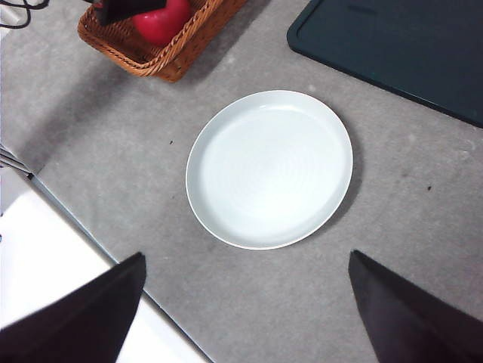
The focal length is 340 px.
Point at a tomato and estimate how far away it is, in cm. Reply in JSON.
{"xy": [158, 26], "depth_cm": 45.0}
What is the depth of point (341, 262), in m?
0.325
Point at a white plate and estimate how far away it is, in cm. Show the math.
Position in the image: (269, 169)
Edges: (208, 230), (330, 108)
Span in the image = sqrt((330 - 208)^2 + (230 - 108)^2) = 173 px
Physical span: about 18.5 cm
Distance from the camera = focal length * physical span / span in the image = 340 * 18.5 / 173 = 36.4 cm
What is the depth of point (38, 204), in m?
0.474
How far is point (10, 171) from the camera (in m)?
0.516
